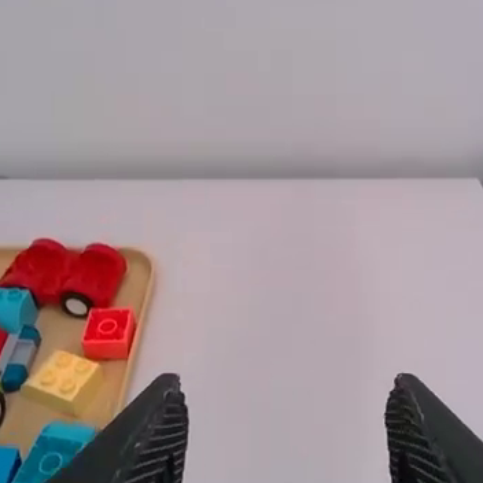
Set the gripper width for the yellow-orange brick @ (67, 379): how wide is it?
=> Approx. 4.2 centimeters
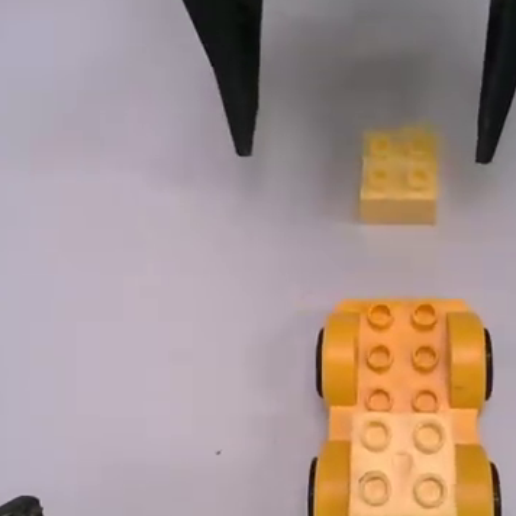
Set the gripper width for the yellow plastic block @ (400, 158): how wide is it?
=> Approx. 3.0 centimeters
